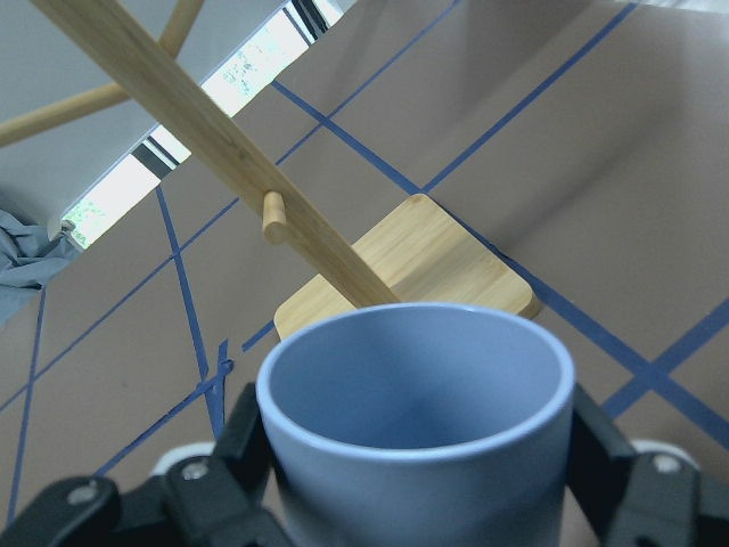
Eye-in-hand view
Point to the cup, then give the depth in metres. 417,432, 0.17m
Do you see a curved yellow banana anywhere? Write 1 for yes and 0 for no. 0
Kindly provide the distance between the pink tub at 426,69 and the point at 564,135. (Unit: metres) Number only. Pink tub not found.
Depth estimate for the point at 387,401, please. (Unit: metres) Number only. 0.17
